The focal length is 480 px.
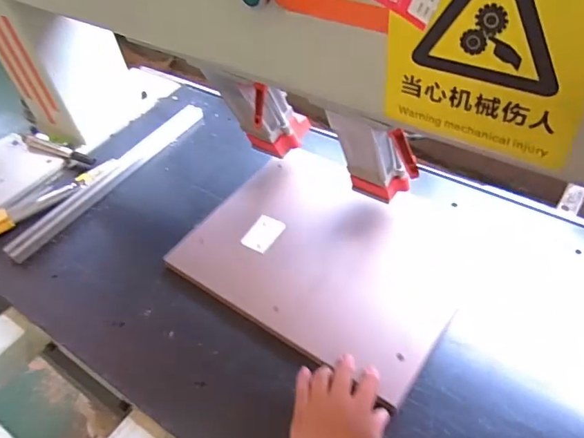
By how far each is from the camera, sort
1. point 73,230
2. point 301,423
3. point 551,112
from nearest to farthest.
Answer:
point 551,112
point 301,423
point 73,230

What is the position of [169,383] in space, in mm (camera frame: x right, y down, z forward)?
(-154, 207, 611)

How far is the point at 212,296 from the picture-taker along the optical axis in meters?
0.655

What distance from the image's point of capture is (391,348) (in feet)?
1.920

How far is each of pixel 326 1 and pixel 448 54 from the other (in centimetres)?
11.6

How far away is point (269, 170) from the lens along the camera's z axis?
2.665 feet

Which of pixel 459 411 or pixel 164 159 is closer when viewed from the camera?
pixel 459 411

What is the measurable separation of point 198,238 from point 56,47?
1.294 feet

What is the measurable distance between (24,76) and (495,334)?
85.5 centimetres

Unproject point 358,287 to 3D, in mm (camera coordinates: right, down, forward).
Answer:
(91, 93, 660)

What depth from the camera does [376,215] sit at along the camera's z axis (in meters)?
0.730

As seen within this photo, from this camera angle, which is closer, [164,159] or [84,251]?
[84,251]

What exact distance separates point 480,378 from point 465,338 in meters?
0.059

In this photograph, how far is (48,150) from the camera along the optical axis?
92.5cm

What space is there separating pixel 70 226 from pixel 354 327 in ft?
1.609

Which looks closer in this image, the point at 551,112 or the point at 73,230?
the point at 551,112

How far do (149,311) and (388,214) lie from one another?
374mm

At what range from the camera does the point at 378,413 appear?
1.753 ft

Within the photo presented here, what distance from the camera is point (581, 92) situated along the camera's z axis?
1.036 ft

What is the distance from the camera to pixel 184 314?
25.83 inches

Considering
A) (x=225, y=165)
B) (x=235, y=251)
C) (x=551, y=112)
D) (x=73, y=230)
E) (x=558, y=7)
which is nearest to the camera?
(x=558, y=7)

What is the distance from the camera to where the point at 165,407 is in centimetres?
60.2

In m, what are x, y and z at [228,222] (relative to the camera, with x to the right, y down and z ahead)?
(-0.097, 0.005, 0.742)
